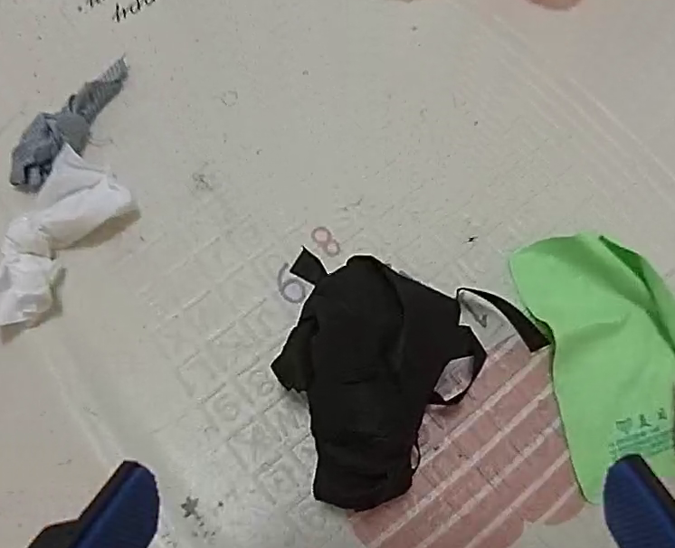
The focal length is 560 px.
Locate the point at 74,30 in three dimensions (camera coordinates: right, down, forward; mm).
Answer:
(-230, -213, 410)

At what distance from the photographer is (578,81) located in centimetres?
38.5

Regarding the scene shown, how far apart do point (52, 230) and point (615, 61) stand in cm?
44.1

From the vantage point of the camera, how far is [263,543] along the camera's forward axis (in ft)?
0.869

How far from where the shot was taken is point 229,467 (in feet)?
0.924

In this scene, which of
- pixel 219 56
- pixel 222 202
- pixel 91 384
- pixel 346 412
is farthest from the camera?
pixel 219 56

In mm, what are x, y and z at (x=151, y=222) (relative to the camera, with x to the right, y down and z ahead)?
(-119, -34, 340)

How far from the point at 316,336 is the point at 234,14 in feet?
0.969

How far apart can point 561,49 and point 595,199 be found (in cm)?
14.5

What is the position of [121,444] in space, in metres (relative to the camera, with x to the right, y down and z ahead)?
(-0.123, 0.094, 0.286)

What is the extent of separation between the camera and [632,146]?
361 mm

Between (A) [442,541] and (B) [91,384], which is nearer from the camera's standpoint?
(A) [442,541]

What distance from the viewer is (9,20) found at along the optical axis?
41.5 cm

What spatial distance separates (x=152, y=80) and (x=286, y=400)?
259 millimetres

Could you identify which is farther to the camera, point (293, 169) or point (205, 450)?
point (293, 169)

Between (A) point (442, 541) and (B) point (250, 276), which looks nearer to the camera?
(A) point (442, 541)

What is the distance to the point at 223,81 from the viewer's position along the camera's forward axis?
0.383 m

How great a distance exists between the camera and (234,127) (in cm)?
36.7

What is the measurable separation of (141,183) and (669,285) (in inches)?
14.02

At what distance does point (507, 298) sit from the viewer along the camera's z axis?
317 millimetres

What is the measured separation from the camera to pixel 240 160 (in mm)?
357

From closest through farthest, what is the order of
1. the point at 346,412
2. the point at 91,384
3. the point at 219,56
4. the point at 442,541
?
1. the point at 346,412
2. the point at 442,541
3. the point at 91,384
4. the point at 219,56
